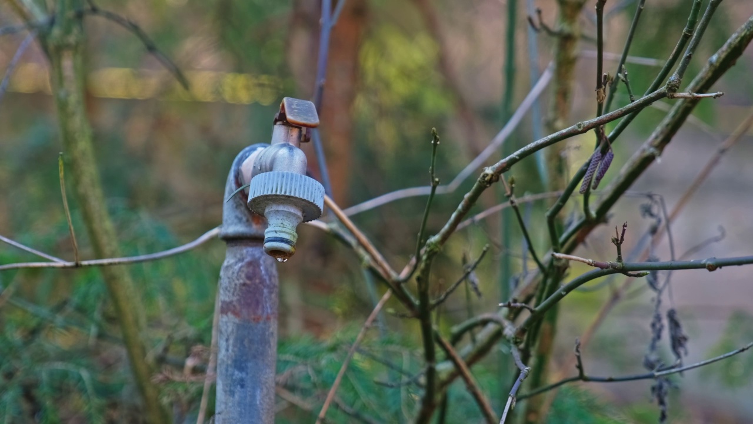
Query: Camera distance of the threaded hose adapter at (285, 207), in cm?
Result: About 56.2 centimetres from the camera.
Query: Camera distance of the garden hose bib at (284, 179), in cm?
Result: About 55.8 centimetres from the camera.
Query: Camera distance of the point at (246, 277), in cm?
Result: About 64.8 centimetres from the camera.
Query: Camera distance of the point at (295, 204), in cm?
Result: About 56.3 centimetres from the camera.
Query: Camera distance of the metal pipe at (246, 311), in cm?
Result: About 64.6 centimetres from the camera.
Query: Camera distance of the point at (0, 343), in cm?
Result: About 93.1 centimetres from the camera.
